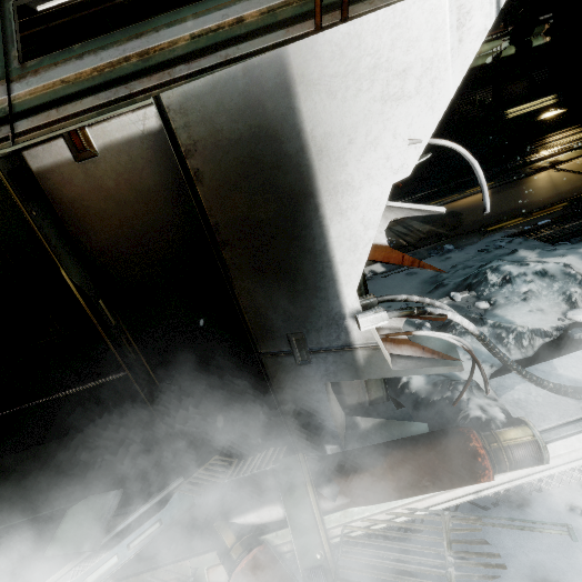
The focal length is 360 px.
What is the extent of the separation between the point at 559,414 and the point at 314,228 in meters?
2.34

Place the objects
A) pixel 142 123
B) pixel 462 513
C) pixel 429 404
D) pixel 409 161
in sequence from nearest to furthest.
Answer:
pixel 409 161
pixel 142 123
pixel 462 513
pixel 429 404

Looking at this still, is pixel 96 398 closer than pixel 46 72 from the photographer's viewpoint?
No

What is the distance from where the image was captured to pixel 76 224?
212 centimetres

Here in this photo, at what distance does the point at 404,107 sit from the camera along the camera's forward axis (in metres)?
1.47

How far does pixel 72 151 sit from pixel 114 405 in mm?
1734

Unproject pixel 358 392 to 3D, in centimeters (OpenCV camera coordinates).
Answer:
(55, 85, 307)

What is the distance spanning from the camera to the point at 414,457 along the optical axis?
2.51m

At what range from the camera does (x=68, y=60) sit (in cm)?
203

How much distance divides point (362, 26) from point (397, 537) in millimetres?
2926

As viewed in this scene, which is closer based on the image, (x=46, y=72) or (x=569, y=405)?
(x=46, y=72)

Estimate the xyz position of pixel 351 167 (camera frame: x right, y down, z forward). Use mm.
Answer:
(272, -570, 1631)

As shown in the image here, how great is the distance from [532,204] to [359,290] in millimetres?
5497

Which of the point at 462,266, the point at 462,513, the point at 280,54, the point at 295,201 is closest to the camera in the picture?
the point at 280,54

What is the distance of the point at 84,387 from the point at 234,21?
2.54m

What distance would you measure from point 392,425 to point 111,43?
3.27 m

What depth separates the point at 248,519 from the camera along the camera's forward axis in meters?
2.54

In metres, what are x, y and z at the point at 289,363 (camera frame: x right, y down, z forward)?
(-0.02, 0.48, 2.37)

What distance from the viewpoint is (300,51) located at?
141cm

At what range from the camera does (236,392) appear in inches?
116

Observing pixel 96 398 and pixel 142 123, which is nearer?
pixel 142 123

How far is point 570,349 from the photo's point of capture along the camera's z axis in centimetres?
317

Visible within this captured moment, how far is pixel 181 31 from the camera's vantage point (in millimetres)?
2034
